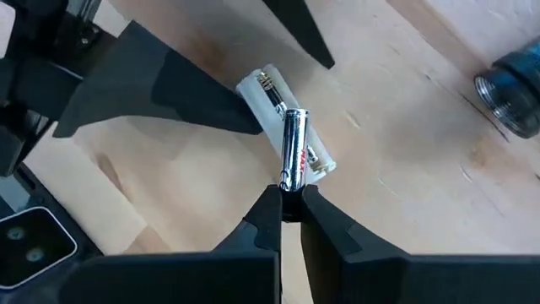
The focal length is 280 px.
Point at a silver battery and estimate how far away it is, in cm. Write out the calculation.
Pixel: (297, 115)
Endpoints: (292, 191), (297, 109)
Size in the image = √((297 − 292)² + (191 − 109)²) = 82 px
True size ≈ 3.1 cm
Distance = focal length × true size / size in the image = 280 × 3.1 / 82 = 10.6 cm
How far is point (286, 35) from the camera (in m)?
0.126
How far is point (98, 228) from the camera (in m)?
0.191
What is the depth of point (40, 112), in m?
0.097
